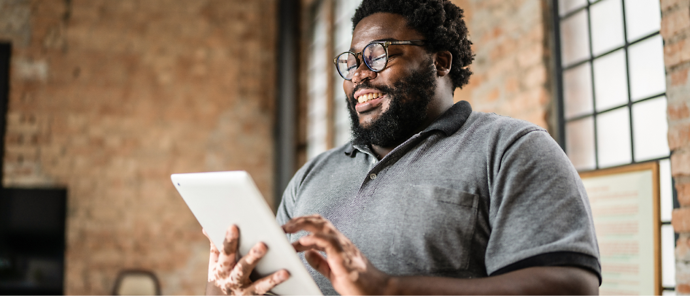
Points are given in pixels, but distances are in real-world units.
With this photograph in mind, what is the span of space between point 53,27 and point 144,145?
4.26 ft

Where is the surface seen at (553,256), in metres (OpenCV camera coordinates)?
(0.33, 0.17, 0.84)

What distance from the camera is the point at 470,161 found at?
3.32ft

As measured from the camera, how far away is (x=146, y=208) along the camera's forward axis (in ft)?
15.2

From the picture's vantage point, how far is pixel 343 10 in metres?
4.44

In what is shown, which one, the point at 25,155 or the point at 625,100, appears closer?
the point at 625,100

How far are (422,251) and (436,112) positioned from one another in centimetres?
43

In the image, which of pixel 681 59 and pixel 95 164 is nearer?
pixel 681 59

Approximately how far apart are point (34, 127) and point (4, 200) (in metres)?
0.66

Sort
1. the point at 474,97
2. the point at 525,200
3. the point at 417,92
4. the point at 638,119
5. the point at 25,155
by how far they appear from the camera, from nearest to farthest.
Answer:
the point at 525,200 < the point at 417,92 < the point at 638,119 < the point at 474,97 < the point at 25,155

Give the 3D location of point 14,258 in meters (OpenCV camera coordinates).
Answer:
(-2.56, 0.86, 4.11)

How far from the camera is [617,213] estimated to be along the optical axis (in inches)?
71.6

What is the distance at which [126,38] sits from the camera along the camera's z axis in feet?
15.8

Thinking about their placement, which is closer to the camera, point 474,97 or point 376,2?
point 376,2

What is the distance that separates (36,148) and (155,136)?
952mm

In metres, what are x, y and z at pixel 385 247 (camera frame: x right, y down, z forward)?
(0.08, 0.19, 1.03)

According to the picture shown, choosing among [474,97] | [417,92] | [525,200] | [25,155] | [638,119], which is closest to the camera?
[525,200]

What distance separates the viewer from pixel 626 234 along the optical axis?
5.82 ft

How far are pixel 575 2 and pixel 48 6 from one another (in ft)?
14.5

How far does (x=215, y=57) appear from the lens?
16.5 feet

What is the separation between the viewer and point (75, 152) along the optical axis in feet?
14.9

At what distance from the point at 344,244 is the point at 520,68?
1.65 metres

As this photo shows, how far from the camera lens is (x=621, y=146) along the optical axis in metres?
1.92
